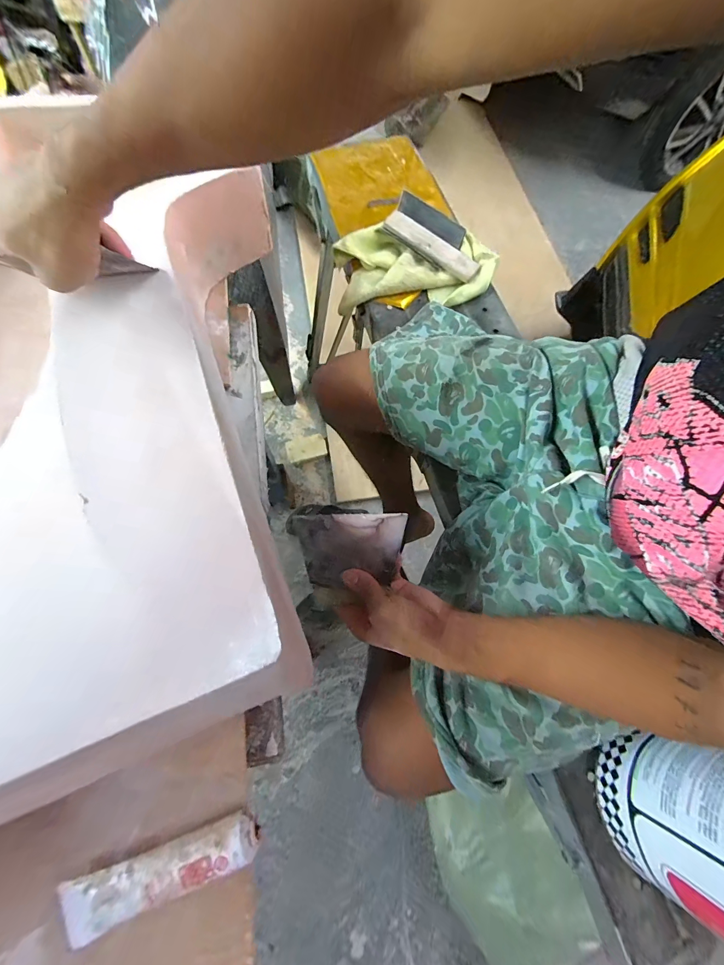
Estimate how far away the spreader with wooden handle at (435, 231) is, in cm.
63.5
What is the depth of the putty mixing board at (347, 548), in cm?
36.4
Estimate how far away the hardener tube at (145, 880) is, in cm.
28.8
